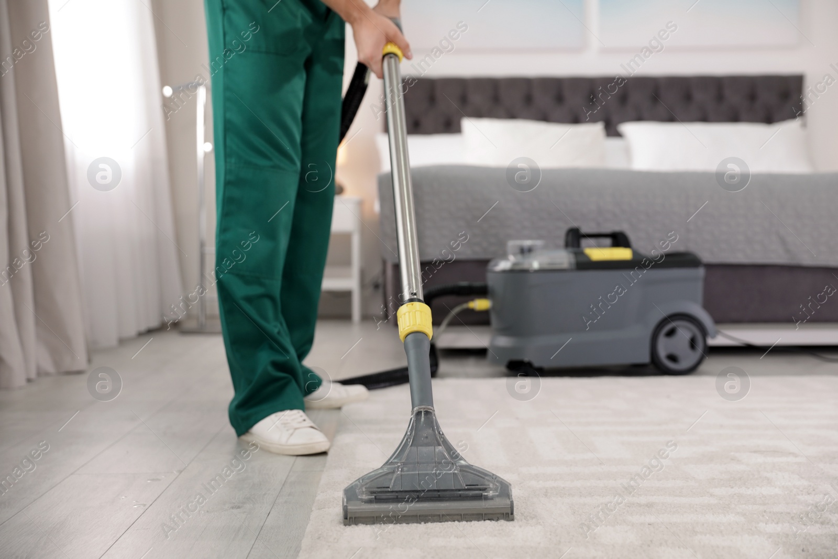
depth at the white pillow seen at (717, 146): 12.0 ft
farther target (the white sneaker seen at (288, 434), point (653, 285)): point (653, 285)
point (33, 192) z distance from camera: 7.3 ft
